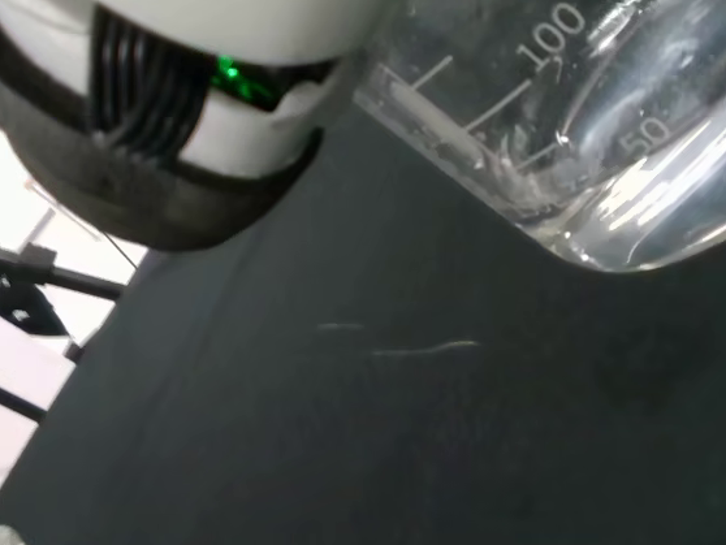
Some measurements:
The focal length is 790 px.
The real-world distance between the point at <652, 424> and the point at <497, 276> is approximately 9.7 cm.
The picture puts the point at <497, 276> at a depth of 27.6 cm.
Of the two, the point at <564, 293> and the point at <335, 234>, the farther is the point at <335, 234>.
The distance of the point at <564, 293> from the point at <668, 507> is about 8.4 cm.
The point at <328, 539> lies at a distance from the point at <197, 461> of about 13.2 cm.
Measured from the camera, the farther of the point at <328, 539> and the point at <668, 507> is the point at <328, 539>.
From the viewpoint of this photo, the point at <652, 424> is 18.8 cm away.
